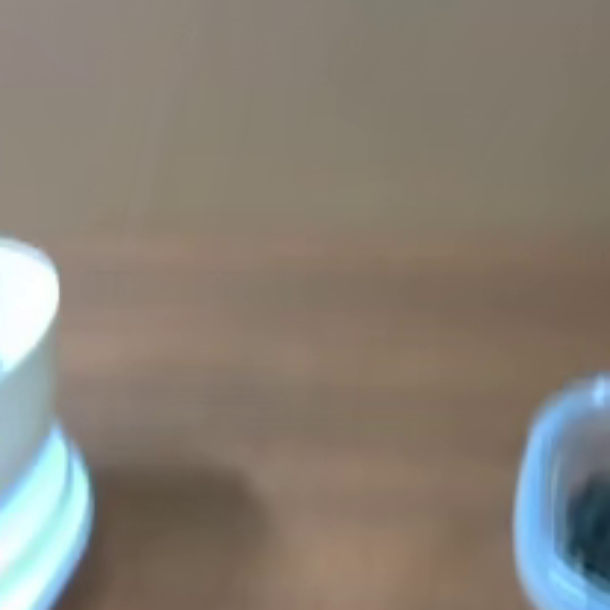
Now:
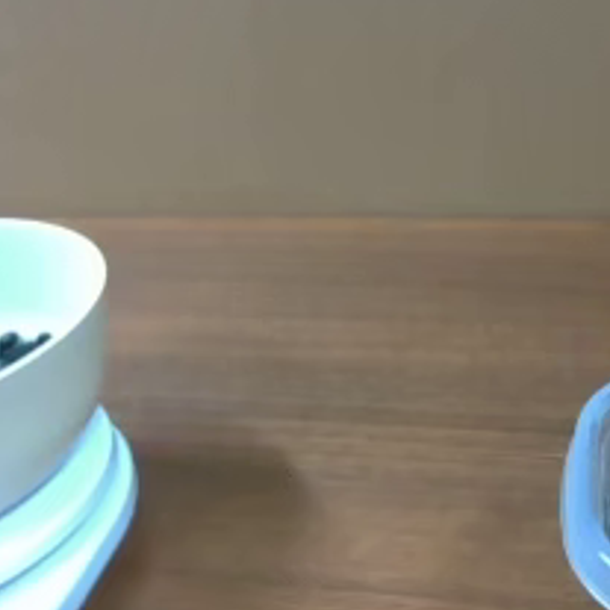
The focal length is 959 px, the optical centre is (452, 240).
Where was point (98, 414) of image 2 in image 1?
[53, 435]
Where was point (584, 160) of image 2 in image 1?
[542, 175]
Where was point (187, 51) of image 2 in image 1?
[144, 67]
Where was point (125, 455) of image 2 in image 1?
[80, 476]
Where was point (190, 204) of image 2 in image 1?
[148, 221]
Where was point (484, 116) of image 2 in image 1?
[443, 131]
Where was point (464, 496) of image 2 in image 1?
[422, 512]
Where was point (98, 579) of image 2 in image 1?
[53, 602]
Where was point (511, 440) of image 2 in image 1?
[469, 455]
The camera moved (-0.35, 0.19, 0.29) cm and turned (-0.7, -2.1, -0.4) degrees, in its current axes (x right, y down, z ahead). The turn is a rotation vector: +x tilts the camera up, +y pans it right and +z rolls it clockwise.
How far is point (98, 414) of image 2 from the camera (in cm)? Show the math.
Same point in image 1: (53, 435)
Lens distortion: small
With the camera's turn undone = (53, 435) rotated by (0.7, 2.1, 0.4) degrees = (93, 417)
Disparity in x = 93 - 98 = -5 px, too small to triangulate
Estimated depth ≈ 38.4 cm
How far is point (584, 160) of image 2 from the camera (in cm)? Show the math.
Same point in image 1: (542, 175)
Lens distortion: small
With the camera's turn undone = (542, 175) rotated by (0.7, 2.1, 0.4) degrees = (578, 164)
Disparity in x = 578 - 584 = -6 px, too small to triangulate
Estimated depth ≈ 61.9 cm
